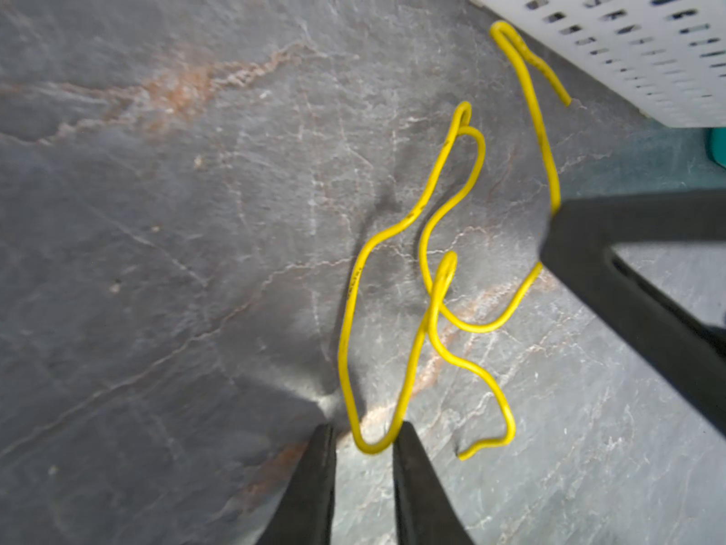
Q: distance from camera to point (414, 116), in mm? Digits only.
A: 108
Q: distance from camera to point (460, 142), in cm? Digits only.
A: 11.9
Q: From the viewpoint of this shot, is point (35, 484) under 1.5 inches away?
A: No
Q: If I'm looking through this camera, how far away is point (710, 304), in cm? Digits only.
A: 27.3
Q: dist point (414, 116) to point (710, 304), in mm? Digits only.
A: 340
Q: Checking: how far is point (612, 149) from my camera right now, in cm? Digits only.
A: 17.4
